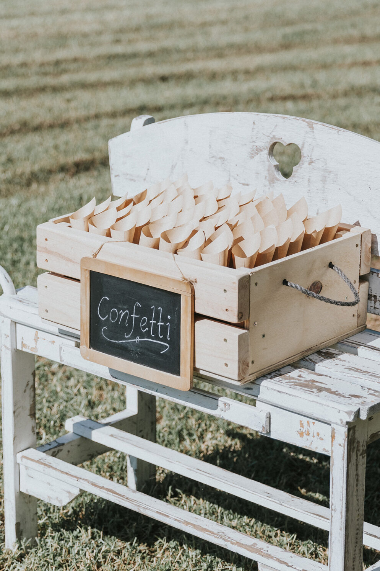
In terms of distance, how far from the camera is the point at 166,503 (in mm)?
2873

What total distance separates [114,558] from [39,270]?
2.33m

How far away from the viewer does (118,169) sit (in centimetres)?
314

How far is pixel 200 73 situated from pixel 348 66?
1.39m

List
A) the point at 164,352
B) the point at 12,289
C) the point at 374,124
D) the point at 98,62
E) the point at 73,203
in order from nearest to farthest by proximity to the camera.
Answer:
the point at 164,352 < the point at 12,289 < the point at 73,203 < the point at 374,124 < the point at 98,62

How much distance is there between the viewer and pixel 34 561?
9.87 ft

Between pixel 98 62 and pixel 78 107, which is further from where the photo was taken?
pixel 98 62

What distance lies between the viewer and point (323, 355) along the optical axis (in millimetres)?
2497

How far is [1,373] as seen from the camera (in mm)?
3256

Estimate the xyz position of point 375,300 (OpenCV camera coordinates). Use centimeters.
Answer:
(48, 4, 260)

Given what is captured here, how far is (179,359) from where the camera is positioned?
2.34 metres

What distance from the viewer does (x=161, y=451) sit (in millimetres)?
2885

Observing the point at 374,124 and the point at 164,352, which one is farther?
the point at 374,124

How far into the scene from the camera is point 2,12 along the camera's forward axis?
11.6 m

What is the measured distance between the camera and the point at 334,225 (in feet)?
8.27

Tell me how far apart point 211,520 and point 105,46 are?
25.8ft

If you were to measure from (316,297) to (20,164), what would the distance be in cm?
476

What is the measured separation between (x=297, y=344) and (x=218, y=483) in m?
0.50

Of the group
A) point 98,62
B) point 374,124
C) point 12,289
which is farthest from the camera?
point 98,62

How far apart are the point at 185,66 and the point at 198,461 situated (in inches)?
274

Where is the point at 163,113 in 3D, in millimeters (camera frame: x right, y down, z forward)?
(-203, -1330, 7748)

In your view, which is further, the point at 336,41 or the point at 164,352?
the point at 336,41

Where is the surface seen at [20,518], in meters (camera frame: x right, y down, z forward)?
(-0.51, 0.70, 3.06)
